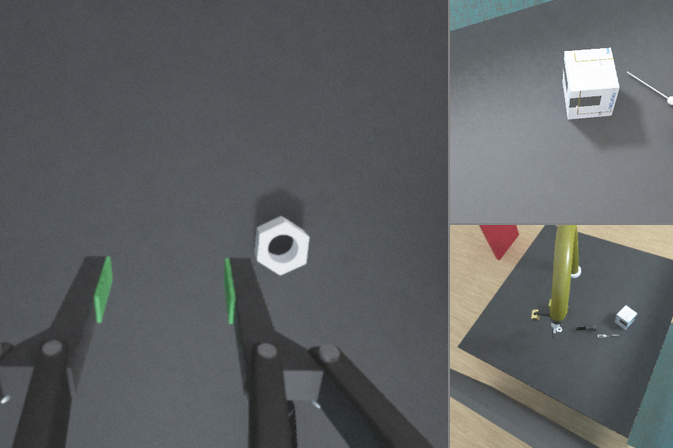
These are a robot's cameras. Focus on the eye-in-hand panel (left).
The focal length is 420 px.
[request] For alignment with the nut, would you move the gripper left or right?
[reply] right
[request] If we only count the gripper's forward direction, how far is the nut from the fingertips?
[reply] roughly 7 centimeters
